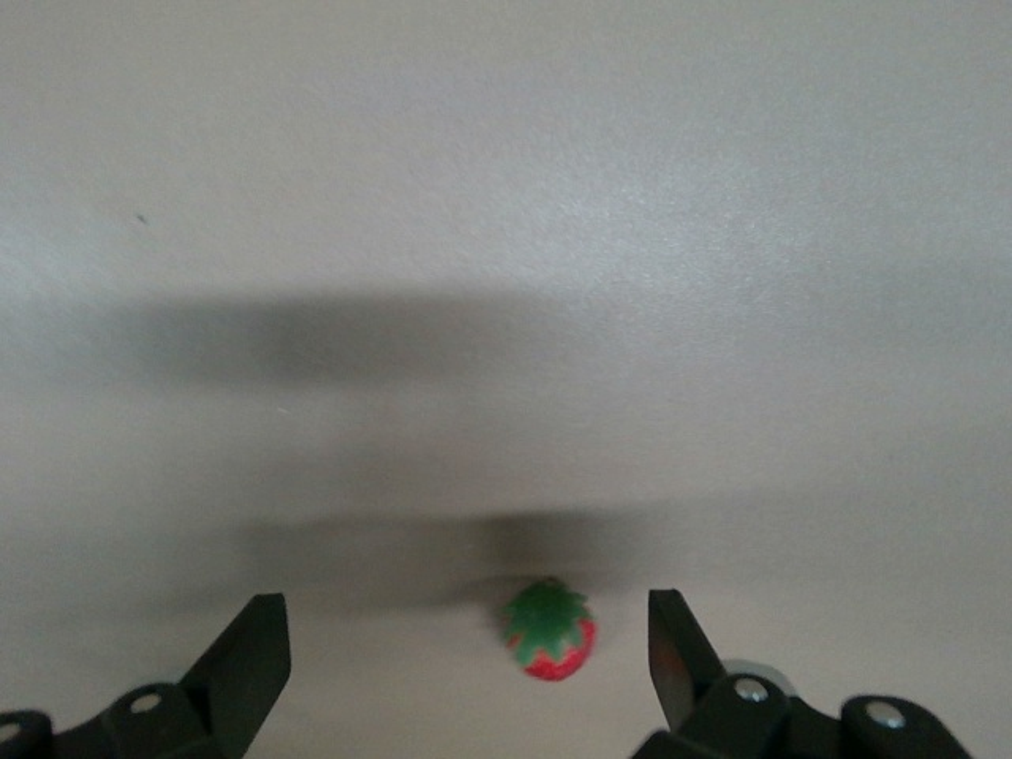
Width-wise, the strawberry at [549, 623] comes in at 2.9 cm.
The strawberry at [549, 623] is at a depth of 20.3 cm.
